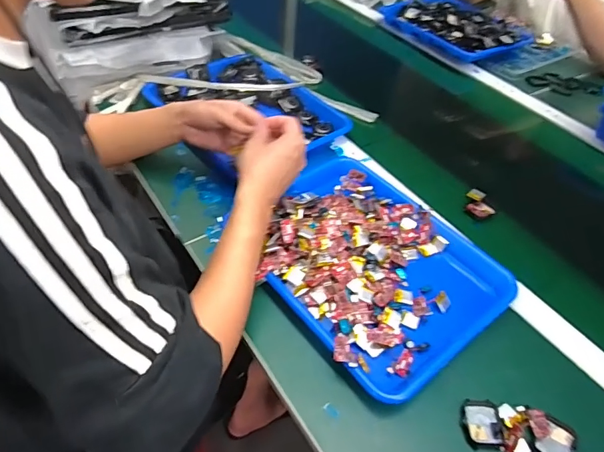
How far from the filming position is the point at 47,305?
0.30 meters

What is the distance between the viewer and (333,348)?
472mm

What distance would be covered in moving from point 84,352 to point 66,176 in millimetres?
126

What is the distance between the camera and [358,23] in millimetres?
1211

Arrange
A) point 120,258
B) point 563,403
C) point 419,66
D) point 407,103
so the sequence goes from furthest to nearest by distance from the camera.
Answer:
point 407,103 > point 419,66 > point 563,403 > point 120,258

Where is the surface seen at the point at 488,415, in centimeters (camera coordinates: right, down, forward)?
(19.0, 19.3, 44.5)

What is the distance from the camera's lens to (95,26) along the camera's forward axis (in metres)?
0.72

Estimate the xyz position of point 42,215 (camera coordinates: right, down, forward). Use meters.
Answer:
(-0.163, -0.007, 0.283)

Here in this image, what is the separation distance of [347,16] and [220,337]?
42.16 inches

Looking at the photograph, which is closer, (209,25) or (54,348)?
(54,348)

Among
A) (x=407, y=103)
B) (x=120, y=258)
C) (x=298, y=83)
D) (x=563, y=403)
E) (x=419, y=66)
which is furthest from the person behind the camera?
(x=407, y=103)

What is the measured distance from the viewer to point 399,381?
473 mm

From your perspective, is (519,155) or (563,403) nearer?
(563,403)

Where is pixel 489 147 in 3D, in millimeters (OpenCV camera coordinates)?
(513, -216, 1196)

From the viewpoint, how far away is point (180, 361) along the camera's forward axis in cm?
37.9

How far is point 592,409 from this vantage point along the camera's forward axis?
0.45 metres

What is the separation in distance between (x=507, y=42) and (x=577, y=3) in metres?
0.14

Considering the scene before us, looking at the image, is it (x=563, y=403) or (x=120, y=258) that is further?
(x=563, y=403)

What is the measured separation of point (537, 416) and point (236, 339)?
0.32 m

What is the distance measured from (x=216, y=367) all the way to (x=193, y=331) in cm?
4.1

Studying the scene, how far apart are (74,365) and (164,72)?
2.139ft

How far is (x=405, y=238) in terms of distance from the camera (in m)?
0.60

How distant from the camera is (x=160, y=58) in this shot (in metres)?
0.82
